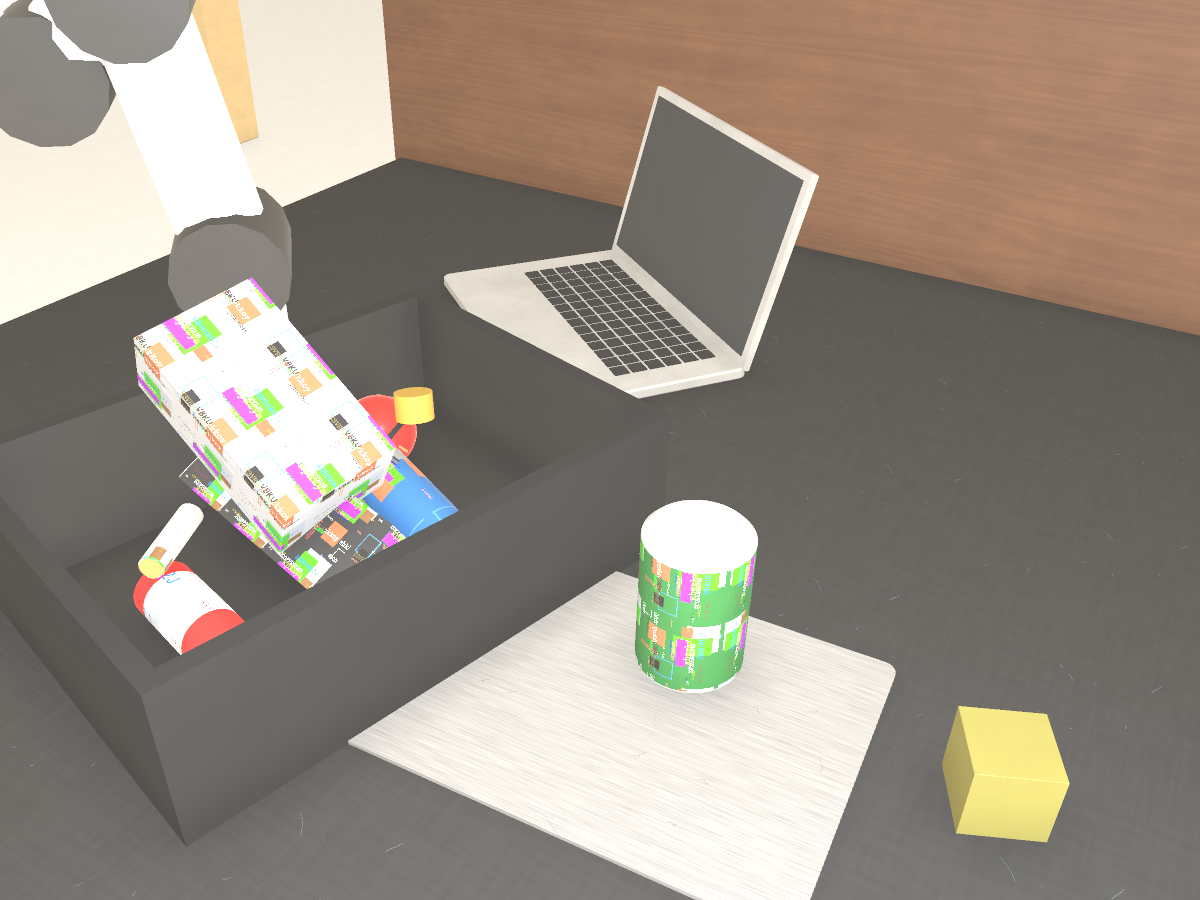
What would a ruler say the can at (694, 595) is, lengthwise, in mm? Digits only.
126

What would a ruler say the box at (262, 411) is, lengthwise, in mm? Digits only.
162

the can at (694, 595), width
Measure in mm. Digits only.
71

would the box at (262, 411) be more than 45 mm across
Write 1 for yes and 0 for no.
1

